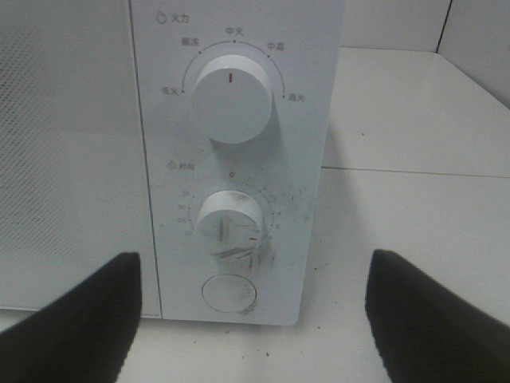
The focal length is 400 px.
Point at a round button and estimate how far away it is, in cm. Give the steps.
Position in the image: (229, 293)
Edge pixels: (202, 293), (256, 293)
Apparent size = 256 − 202 = 54 px
Actual size ≈ 3.5 cm
Depth = focal length × actual size ÷ apparent size = 400 × 3.5 ÷ 54 = 25.9 cm
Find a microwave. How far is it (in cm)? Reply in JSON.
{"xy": [163, 123], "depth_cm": 19.9}
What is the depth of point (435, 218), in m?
0.419
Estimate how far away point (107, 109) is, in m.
0.198
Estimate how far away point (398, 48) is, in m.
0.990
